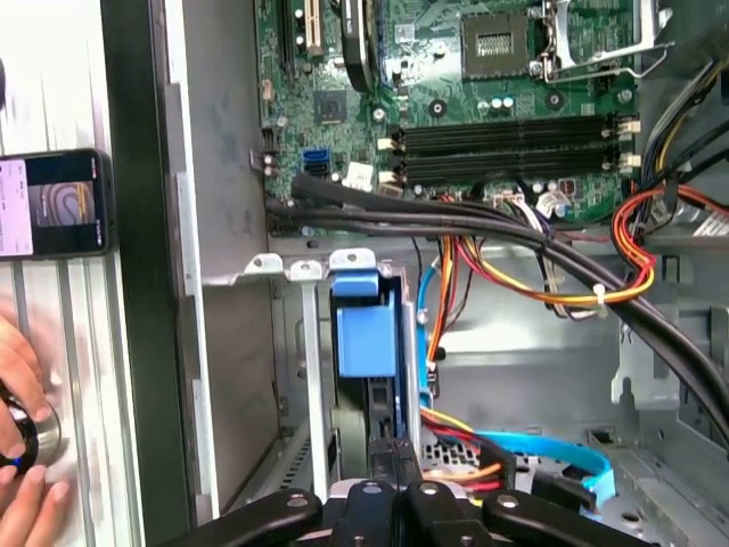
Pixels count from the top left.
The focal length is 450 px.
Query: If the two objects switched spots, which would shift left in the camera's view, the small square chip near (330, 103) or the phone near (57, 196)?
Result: The small square chip.
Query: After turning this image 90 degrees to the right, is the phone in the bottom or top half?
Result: Top.
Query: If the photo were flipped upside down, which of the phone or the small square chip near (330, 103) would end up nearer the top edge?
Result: The phone.
